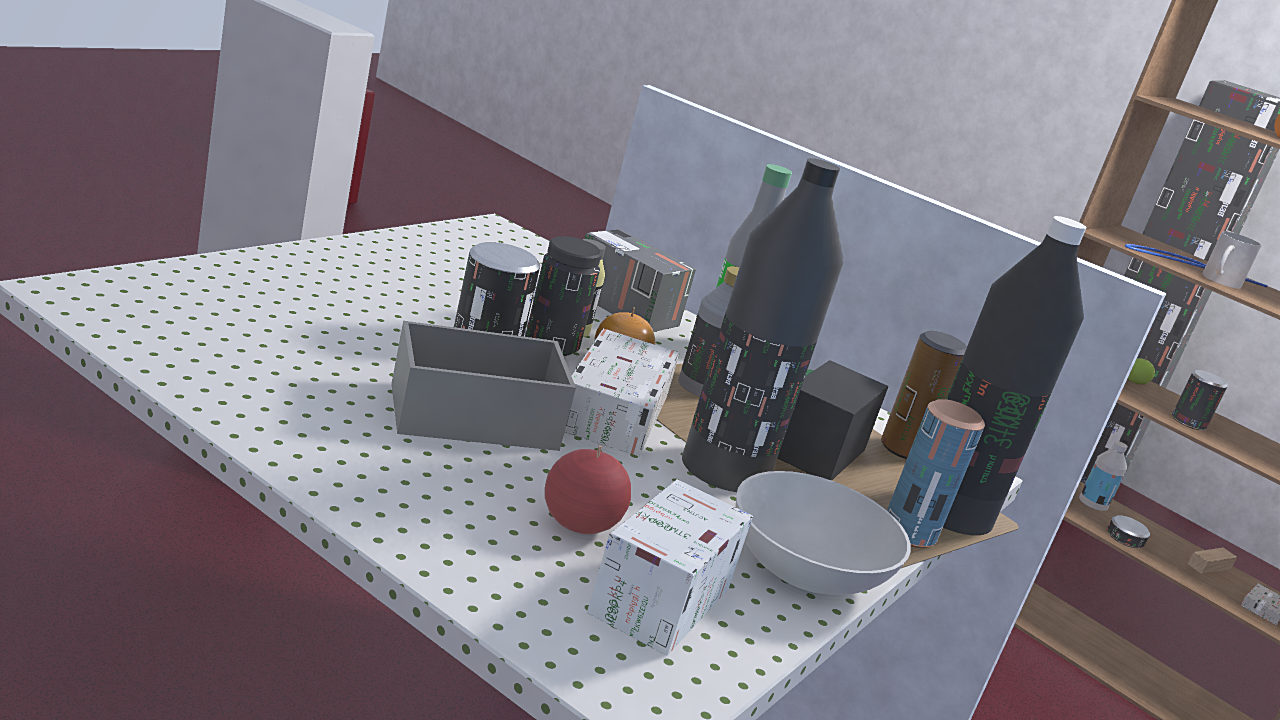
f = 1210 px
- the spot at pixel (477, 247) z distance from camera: 124 centimetres
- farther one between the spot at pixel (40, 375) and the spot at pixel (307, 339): the spot at pixel (40, 375)
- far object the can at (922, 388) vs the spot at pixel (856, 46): the spot at pixel (856, 46)
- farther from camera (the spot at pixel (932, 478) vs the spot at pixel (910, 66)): the spot at pixel (910, 66)
